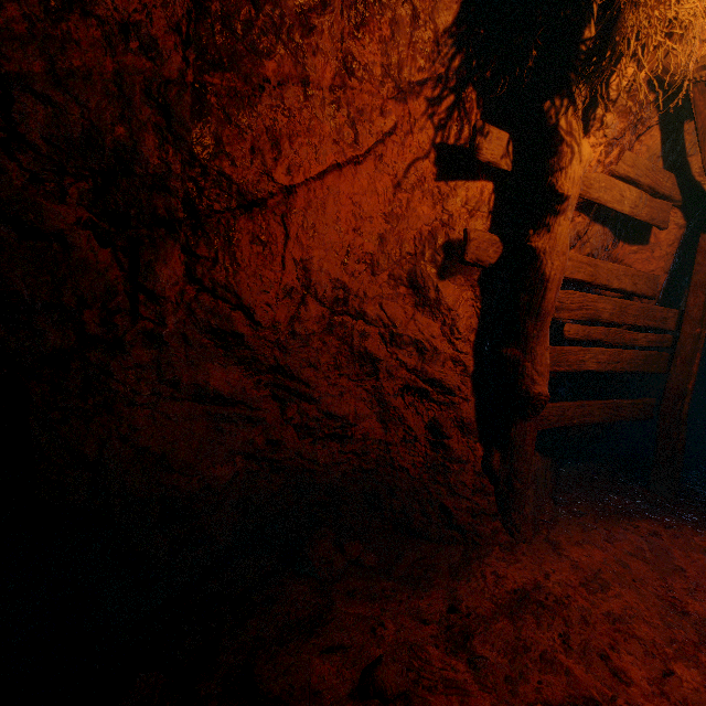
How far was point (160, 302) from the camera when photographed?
1.95 m

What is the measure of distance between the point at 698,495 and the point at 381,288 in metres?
4.50

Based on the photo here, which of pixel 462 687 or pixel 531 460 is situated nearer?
pixel 462 687

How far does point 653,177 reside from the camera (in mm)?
3371

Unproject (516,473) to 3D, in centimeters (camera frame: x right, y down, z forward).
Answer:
(122, 90, 262)

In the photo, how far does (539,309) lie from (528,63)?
5.53 ft

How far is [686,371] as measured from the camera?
3807 mm

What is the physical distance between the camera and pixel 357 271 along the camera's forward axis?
2525 millimetres

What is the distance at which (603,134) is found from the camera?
2852 mm

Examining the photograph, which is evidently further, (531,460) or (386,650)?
(531,460)

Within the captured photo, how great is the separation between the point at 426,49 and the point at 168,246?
7.28 ft

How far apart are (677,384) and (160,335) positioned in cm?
503

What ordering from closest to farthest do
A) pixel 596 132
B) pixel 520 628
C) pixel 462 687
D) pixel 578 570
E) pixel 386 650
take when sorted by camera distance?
1. pixel 462 687
2. pixel 386 650
3. pixel 520 628
4. pixel 578 570
5. pixel 596 132

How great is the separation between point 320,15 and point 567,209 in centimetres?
198

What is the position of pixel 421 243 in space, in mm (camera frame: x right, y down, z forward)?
(517, -823, 2648)

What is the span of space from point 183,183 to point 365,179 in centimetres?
119

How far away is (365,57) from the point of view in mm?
2336

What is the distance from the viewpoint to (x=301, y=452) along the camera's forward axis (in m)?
2.67

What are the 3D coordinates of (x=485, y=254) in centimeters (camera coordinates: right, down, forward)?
(98, -72, 259)

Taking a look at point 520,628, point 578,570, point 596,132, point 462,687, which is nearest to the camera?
point 462,687

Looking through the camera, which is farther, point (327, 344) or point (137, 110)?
point (327, 344)

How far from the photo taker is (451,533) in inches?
106

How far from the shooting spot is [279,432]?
2600 mm
